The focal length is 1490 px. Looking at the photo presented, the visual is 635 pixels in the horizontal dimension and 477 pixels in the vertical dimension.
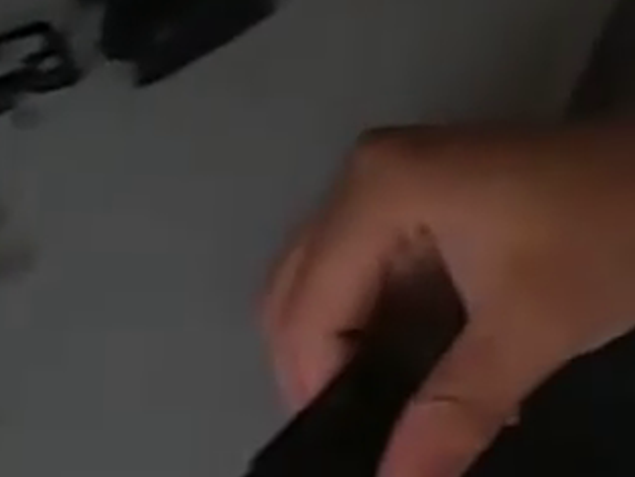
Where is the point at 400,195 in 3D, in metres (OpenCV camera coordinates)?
(0.018, -0.009, 0.332)

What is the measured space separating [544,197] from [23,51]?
0.170 metres

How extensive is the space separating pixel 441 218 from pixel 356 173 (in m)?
0.022

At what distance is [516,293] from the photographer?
32.7 cm

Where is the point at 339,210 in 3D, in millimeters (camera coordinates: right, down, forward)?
(5, -6, 335)

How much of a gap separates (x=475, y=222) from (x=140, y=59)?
0.132m

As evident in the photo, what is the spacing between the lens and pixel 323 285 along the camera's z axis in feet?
1.099

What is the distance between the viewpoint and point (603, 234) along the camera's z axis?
0.329 meters

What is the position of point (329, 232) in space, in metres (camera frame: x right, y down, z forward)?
(0.003, -0.001, 0.334)

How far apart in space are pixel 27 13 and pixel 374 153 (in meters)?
0.146

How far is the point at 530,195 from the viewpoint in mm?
332

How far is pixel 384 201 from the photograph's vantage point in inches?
13.08

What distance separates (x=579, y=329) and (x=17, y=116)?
176 millimetres

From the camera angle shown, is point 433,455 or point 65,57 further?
point 65,57

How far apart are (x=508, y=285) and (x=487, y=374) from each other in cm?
2.0

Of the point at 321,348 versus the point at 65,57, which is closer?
the point at 321,348

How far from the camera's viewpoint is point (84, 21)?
16.79 inches

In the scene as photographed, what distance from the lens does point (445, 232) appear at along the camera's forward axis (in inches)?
13.00

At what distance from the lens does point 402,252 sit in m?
0.335

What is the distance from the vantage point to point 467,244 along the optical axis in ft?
1.078
